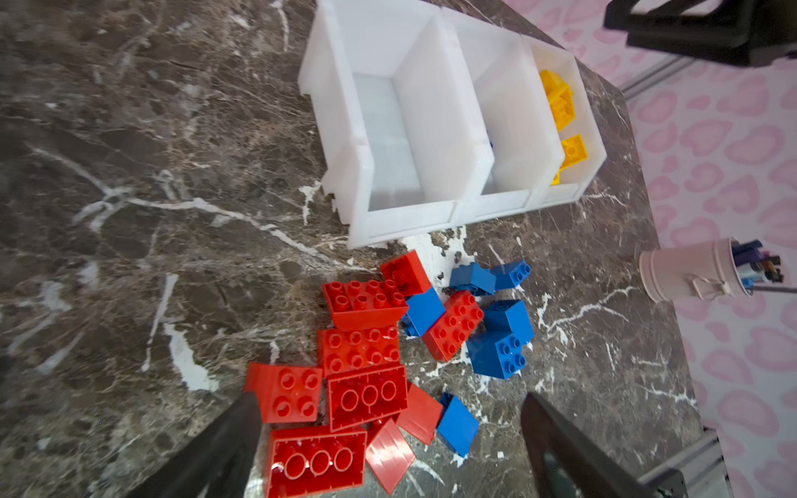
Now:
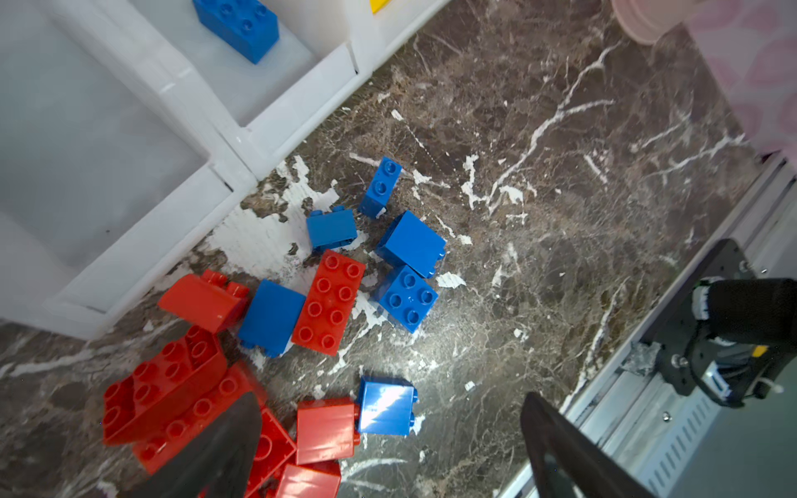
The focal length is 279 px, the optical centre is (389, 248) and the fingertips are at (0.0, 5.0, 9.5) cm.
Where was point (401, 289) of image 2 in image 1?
[509, 345]
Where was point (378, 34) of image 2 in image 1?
[543, 196]
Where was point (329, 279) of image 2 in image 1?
[466, 309]
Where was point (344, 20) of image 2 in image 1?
[535, 180]
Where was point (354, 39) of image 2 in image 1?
[535, 191]
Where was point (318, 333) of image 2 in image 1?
[446, 339]
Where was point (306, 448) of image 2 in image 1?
[406, 416]
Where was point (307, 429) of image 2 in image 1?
[413, 402]
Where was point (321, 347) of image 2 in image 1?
[446, 349]
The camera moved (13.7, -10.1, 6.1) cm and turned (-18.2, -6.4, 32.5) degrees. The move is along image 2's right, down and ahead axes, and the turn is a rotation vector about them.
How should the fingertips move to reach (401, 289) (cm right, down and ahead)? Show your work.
Match in image 1: (509, 345)
Lens distortion: small
With the camera's turn undone = (509, 345) rotated by (18.2, 6.4, -32.5) degrees = (555, 170)
Disparity in x = 555 - 401 = 154 px
Pixels from centre = 555 - 389 = 166 px
Depth = (focal length * move right - pixels from centre * move ahead) / disparity = (279 * 13.7 - 166 * 6.1) / 154 = (3822.3 - 1012.6) / 154 = 2809.7 / 154 = 18.2 cm
Right of the camera ~ 0.7 cm
Down from the camera ~ 2.5 cm
From the fingertips = (right, down, depth) - fingertips = (0.7, 2.5, 18.2) - (0.0, 5.0, 9.5) = (0.7, -2.5, 8.7) cm
Between the fingers? no
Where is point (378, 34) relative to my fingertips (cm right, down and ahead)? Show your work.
Match in image 1: (543, 196)
Lens distortion: small
With the camera's turn undone = (543, 196) rotated by (18.2, 6.4, -32.5) degrees = (523, -19)
Disparity in x = 523 - 378 = 145 px
Pixels from centre = 523 - 389 = 134 px
Depth = (focal length * move right - pixels from centre * move ahead) / disparity = (279 * 13.7 - 134 * 6.1) / 145 = (3822.3 - 817.4) / 145 = 3004.9 / 145 = 20.7 cm
Right of the camera ~ -0.8 cm
Down from the camera ~ -14.9 cm
From the fingertips = (right, down, depth) - fingertips = (-0.8, -14.9, 20.7) - (0.0, 5.0, 9.5) = (-0.8, -19.9, 11.2) cm
Between the fingers? no
